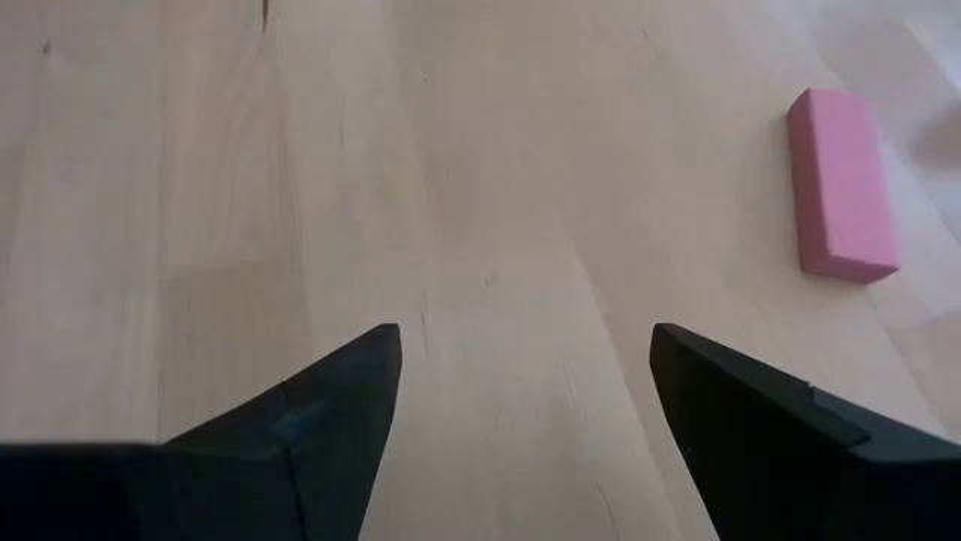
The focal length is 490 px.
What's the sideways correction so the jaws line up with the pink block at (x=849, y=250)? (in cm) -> About 11.1 cm right.
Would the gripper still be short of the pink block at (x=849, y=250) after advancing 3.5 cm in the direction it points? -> yes
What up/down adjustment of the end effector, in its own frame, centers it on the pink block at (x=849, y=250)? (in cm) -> 0.6 cm up in the wrist view.
